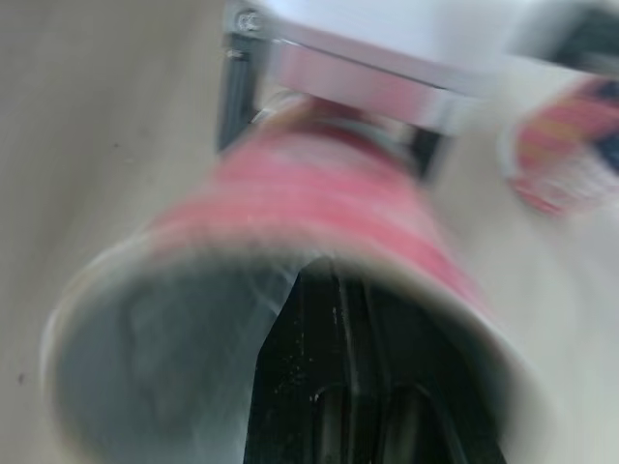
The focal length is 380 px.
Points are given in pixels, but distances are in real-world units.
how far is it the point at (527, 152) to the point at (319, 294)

approximately 197 millimeters

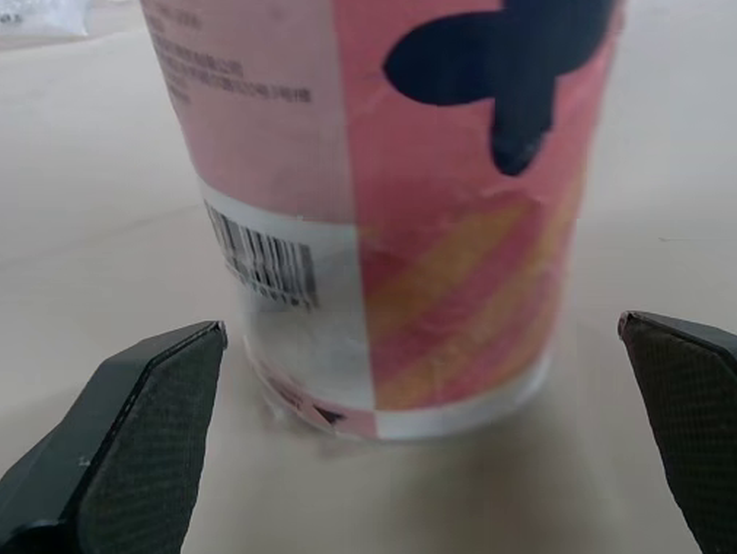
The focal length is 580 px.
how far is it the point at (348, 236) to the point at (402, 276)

approximately 10 millimeters

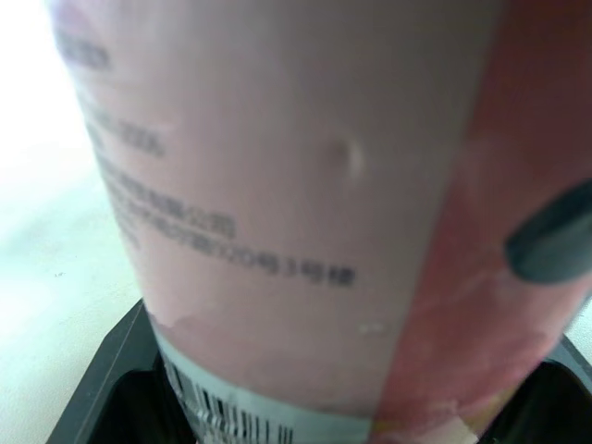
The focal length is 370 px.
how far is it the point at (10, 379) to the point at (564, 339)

approximately 133 millimeters

